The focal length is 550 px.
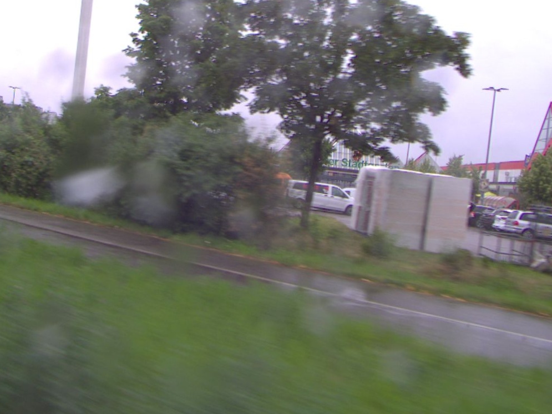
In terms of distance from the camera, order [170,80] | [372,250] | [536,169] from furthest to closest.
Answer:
[536,169], [170,80], [372,250]

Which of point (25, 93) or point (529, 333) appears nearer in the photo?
point (529, 333)

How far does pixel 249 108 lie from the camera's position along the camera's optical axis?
62.2ft

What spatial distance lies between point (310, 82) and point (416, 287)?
25.8 ft

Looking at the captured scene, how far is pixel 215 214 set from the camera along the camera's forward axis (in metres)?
12.2

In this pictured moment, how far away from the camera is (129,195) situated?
1239cm

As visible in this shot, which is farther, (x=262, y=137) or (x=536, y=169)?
(x=536, y=169)

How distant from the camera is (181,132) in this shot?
12.6 metres

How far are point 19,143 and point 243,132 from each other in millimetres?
7186

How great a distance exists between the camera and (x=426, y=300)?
9015 mm

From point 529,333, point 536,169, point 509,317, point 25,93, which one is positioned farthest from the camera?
point 536,169

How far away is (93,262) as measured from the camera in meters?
6.84

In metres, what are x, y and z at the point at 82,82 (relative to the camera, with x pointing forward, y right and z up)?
(42.54, -15.72, 9.67)

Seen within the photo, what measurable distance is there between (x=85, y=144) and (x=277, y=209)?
6.33 metres

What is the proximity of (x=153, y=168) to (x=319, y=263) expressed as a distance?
489cm

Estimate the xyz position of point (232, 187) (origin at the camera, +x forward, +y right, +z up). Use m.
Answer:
(12.37, -1.00, 0.44)

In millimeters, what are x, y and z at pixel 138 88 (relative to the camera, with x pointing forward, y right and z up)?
(22221, -5774, 4760)

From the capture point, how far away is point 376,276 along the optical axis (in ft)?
32.3

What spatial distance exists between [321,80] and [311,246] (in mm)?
7255

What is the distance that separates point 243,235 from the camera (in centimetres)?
1270

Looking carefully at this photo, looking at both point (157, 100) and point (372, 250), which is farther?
point (157, 100)

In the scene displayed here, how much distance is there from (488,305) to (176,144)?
7303mm

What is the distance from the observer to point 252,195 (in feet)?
41.0
